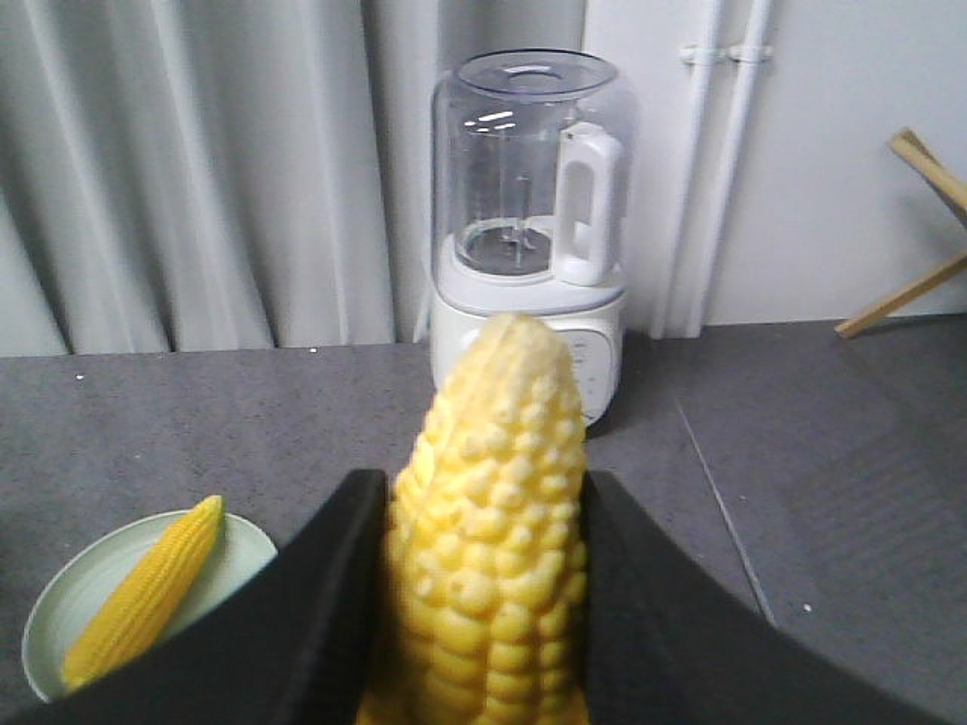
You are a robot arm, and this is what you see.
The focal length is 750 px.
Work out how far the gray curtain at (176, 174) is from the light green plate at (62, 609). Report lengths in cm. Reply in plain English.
Roughly 46.1 cm.
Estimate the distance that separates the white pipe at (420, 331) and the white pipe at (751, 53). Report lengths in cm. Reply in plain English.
I get 47.9 cm.
